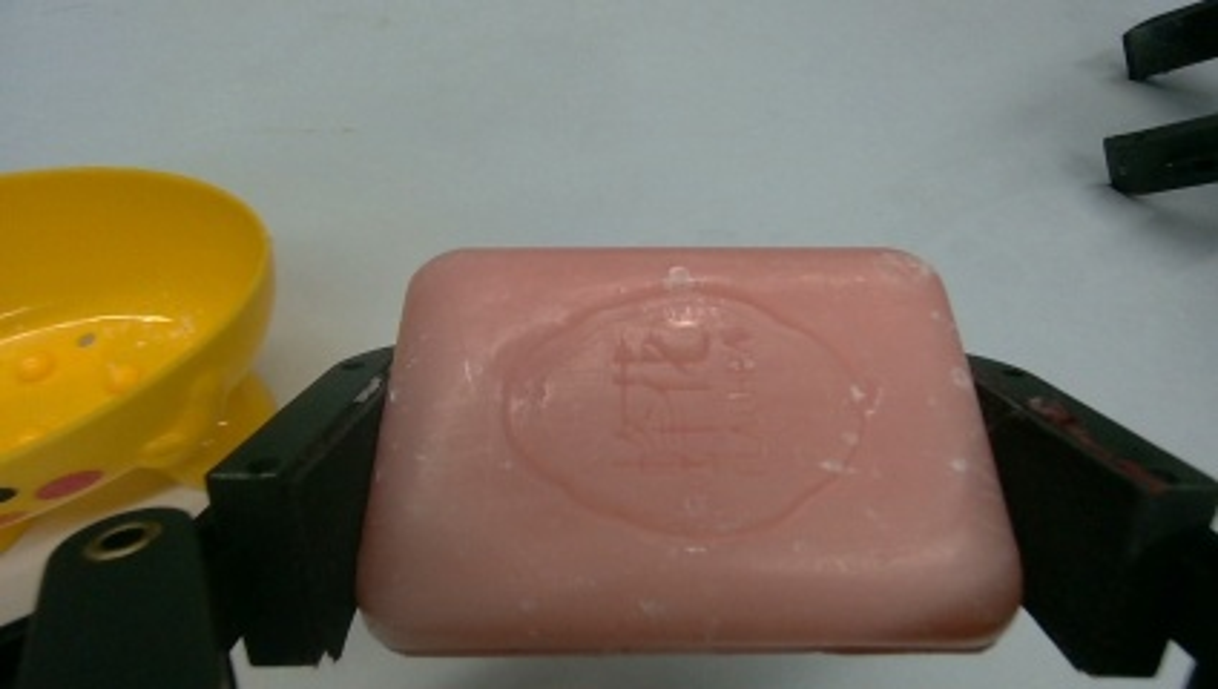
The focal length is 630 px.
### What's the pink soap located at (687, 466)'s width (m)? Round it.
0.05 meters

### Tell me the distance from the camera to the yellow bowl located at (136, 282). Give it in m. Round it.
0.15 meters

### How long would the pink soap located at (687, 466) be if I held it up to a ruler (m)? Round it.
0.07 meters

